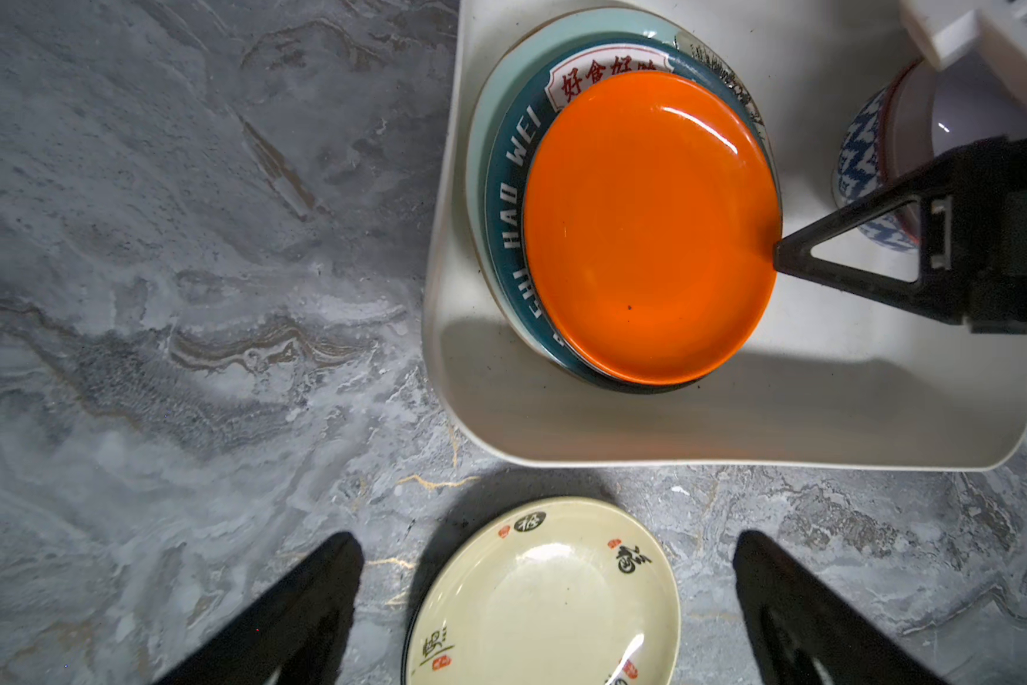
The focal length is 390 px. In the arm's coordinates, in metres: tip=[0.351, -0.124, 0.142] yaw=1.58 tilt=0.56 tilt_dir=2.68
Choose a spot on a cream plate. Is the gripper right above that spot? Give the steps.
Cream plate: pixel (545, 641)
Spot straight below the gripper: (481, 435)
Error right in the image: about 0.039 m
Error up in the image: about -0.117 m
Image right, in the arm's axes = (cos(yaw), sin(yaw)) = (cos(1.58), sin(1.58)) = (-0.009, 1.000)
Image up, in the arm's axes = (-sin(yaw), cos(yaw)) = (-1.000, -0.009)
Move = error right * image right + error up * image up = 0.039 * (-0.009, 1.000) + (-0.117) * (-1.000, -0.009) = (0.117, 0.040) m
Target = tip + move = (0.351, -0.124) + (0.117, 0.040) = (0.468, -0.084) m
Length of the move = sqrt(0.117^2 + 0.040^2) = 0.124 m
Lined up (within 0.02 m)? 0.124 >= 0.02, so no
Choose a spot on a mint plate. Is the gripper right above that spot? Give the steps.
Mint plate: pixel (484, 122)
Spot straight below the gripper: (481, 435)
Error right in the image: about -0.003 m
Error up in the image: about 0.149 m
Image right, in the arm's axes = (cos(yaw), sin(yaw)) = (cos(1.58), sin(1.58)) = (-0.009, 1.000)
Image up, in the arm's axes = (-sin(yaw), cos(yaw)) = (-1.000, -0.009)
Move = error right * image right + error up * image up = -0.003 * (-0.009, 1.000) + 0.149 * (-1.000, -0.009) = (-0.149, -0.004) m
Target = tip + move = (0.351, -0.124) + (-0.149, -0.004) = (0.202, -0.128) m
Length of the move = sqrt((-0.149)^2 + (-0.004)^2) = 0.149 m
Lined up (within 0.02 m)? 0.149 >= 0.02, so no
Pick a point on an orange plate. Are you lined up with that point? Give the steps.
Orange plate: pixel (648, 225)
Spot straight below the gripper: (481, 435)
Error right in the image: about 0.086 m
Error up in the image: about 0.108 m
Image right, in the arm's axes = (cos(yaw), sin(yaw)) = (cos(1.58), sin(1.58)) = (-0.009, 1.000)
Image up, in the arm's axes = (-sin(yaw), cos(yaw)) = (-1.000, -0.009)
Move = error right * image right + error up * image up = 0.086 * (-0.009, 1.000) + 0.108 * (-1.000, -0.009) = (-0.109, 0.085) m
Target = tip + move = (0.351, -0.124) + (-0.109, 0.085) = (0.242, -0.039) m
Length of the move = sqrt((-0.109)^2 + 0.085^2) = 0.138 m
Lined up (within 0.02 m)? 0.138 >= 0.02, so no
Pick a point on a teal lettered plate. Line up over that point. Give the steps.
Teal lettered plate: pixel (514, 182)
Spot straight below the gripper: (481, 435)
Error right in the image: about 0.013 m
Error up in the image: about 0.124 m
Image right, in the arm's axes = (cos(yaw), sin(yaw)) = (cos(1.58), sin(1.58)) = (-0.009, 1.000)
Image up, in the arm's axes = (-sin(yaw), cos(yaw)) = (-1.000, -0.009)
Move = error right * image right + error up * image up = 0.013 * (-0.009, 1.000) + 0.124 * (-1.000, -0.009) = (-0.124, 0.012) m
Target = tip + move = (0.351, -0.124) + (-0.124, 0.012) = (0.227, -0.112) m
Length of the move = sqrt((-0.124)^2 + 0.012^2) = 0.125 m
Lined up to begin with (within 0.02 m)? 0.125 >= 0.02, so no
